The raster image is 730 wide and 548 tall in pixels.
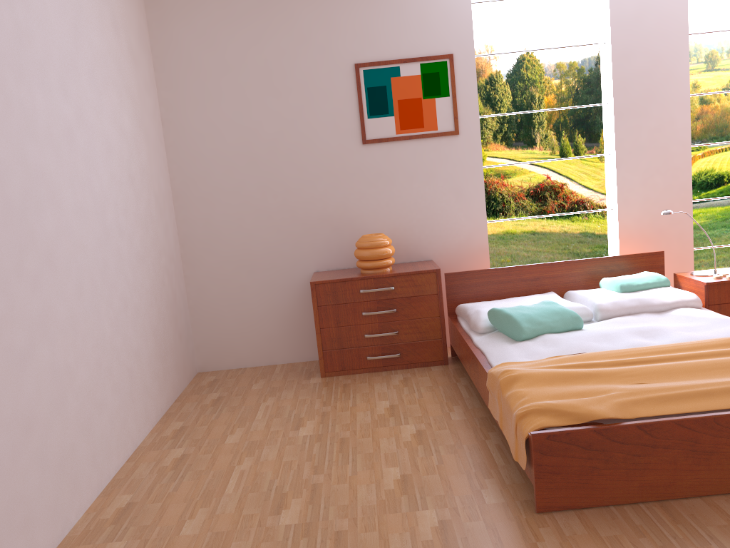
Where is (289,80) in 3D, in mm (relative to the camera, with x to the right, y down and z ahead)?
(-496, -1265, 4130)

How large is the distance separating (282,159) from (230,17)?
0.95m

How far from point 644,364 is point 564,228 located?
391cm

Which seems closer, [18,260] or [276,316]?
[18,260]

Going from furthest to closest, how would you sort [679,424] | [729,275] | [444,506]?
[729,275], [444,506], [679,424]

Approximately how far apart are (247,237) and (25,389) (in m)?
2.19

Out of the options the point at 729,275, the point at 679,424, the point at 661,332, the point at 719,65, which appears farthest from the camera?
the point at 719,65

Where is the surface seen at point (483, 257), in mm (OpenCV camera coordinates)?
(812, -115, 4325)

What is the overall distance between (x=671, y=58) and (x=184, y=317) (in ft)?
11.9

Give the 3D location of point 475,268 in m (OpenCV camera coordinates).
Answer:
(0.76, -0.04, 4.34)

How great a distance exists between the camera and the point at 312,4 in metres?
4.06

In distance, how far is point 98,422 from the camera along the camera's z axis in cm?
277

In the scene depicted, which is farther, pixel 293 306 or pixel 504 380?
pixel 293 306

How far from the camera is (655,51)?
4.14 meters

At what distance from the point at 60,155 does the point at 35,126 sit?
0.20 metres

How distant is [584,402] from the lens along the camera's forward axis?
2.31 metres

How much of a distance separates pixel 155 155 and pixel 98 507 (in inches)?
86.5

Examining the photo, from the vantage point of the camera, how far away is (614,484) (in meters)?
2.21

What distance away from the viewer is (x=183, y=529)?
2354 millimetres

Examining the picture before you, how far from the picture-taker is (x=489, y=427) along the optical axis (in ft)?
9.80

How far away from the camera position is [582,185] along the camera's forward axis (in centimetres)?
631

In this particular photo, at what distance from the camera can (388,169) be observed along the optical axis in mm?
4229

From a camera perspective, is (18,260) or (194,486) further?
(194,486)
